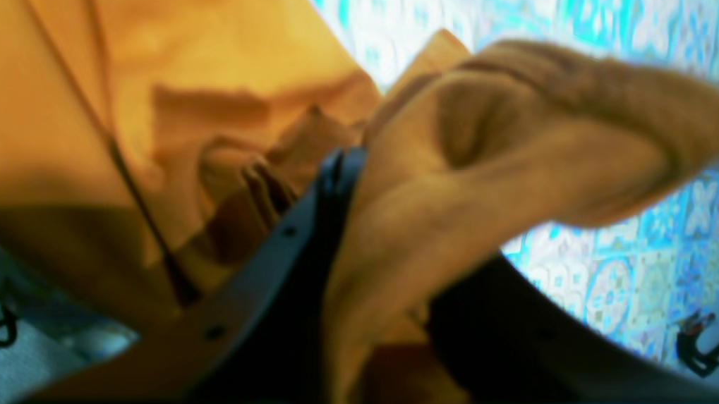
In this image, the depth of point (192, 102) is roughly 15.4 cm.
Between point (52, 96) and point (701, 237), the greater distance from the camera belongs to point (701, 237).
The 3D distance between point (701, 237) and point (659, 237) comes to 11.6 cm.
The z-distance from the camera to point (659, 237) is 41.2 cm.
